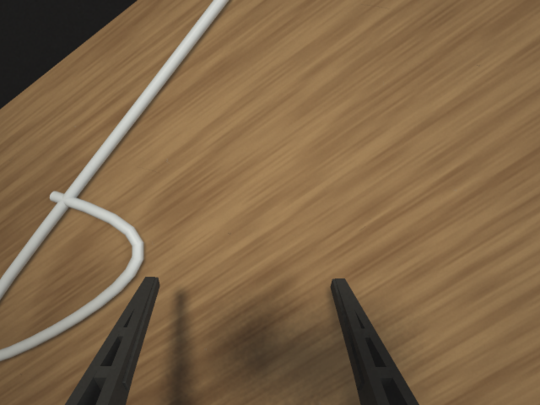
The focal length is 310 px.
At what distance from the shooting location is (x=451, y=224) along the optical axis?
15.6 cm

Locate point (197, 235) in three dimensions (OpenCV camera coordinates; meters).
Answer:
(-0.040, 0.018, 0.169)

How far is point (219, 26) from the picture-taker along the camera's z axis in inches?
6.93

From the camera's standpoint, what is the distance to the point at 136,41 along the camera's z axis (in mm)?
181

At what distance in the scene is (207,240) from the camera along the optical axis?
0.169 metres

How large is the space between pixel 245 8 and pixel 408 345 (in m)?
0.199

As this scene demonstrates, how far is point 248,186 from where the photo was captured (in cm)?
16.8

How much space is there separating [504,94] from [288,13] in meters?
0.117

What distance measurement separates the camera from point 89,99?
182 mm

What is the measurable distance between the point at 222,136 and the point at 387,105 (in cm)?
8.8

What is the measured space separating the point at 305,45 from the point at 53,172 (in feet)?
0.545

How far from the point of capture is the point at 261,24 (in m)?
0.173

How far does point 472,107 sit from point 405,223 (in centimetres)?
6.6

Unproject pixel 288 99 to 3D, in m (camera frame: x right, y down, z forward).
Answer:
(0.010, -0.056, 0.169)

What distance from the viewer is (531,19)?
15.9 cm

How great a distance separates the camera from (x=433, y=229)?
157 millimetres

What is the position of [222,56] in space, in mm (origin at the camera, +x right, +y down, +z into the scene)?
(-28, -83, 175)
